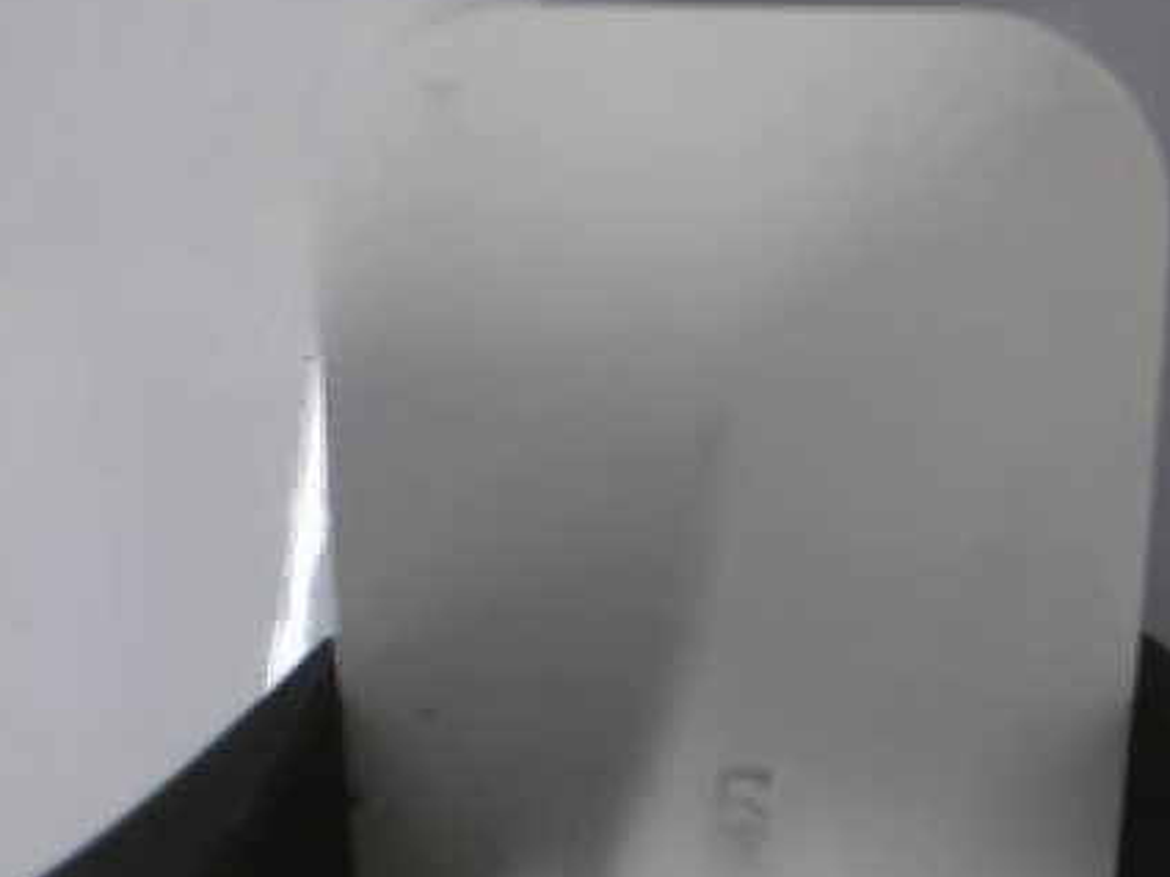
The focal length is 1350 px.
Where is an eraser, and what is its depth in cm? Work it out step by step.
Position in the image: (740, 544)
Edge pixels: (338, 579), (1141, 579)
Apparent size = 1141 - 338 = 803 px
True size ≈ 5.8 cm
Distance from the camera = focal length × true size / apparent size = 1350 × 5.8 / 803 = 9.8 cm
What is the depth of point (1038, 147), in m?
0.089
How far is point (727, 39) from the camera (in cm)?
8.8
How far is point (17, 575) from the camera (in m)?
0.174
